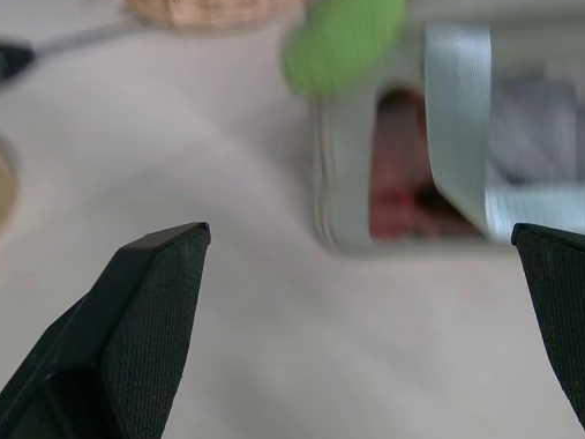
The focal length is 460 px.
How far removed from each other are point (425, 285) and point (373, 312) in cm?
3.5

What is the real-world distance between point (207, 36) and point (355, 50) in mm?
292

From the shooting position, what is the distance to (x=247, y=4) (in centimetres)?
37.0

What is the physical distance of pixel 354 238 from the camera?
0.24m

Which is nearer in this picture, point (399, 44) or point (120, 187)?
point (399, 44)

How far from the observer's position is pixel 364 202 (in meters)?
0.23

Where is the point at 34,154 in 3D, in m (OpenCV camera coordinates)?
(-0.184, -0.047, 0.333)

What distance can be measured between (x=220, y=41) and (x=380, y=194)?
25.4 centimetres

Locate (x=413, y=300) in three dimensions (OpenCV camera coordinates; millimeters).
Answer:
(68, 46, 254)

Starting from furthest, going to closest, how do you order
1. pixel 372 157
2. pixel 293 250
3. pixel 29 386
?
pixel 293 250, pixel 372 157, pixel 29 386

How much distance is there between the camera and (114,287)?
0.231ft

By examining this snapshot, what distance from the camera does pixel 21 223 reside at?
0.30 meters

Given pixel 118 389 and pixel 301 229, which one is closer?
pixel 118 389

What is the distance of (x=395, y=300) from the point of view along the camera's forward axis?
0.26 meters

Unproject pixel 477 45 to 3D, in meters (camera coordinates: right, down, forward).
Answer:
(0.066, -0.062, 0.157)

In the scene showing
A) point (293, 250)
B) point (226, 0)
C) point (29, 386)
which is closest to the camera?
point (29, 386)

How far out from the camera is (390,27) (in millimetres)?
154

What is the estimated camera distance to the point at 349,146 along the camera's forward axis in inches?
8.19

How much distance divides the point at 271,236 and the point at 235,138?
3.62 inches

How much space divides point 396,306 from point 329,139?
0.10 meters

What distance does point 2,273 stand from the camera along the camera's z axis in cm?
28.3

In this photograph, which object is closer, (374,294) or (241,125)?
(374,294)

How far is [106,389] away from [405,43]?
148 millimetres
